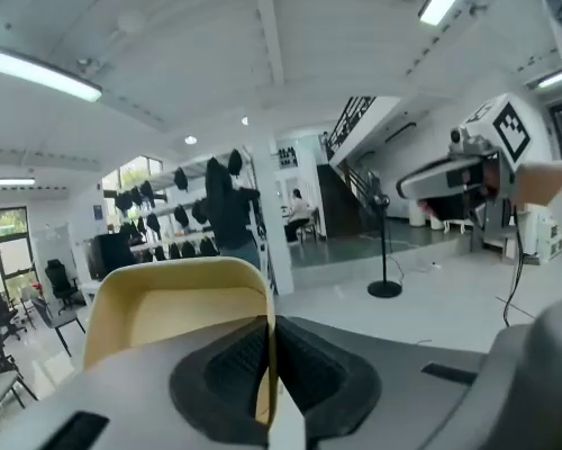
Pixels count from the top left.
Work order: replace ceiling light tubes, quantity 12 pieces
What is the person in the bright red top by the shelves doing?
The person standing by the shelves is wearing a dark top, not a bright red one.
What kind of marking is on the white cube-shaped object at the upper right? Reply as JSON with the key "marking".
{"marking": "black and white square fiducial-style pattern"}
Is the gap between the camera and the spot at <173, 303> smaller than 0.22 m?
Yep.
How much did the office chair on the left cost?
Can't tell from the photo
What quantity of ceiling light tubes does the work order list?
12 pieces
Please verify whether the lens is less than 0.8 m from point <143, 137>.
Nope.
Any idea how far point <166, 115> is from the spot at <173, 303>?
2.66 m.
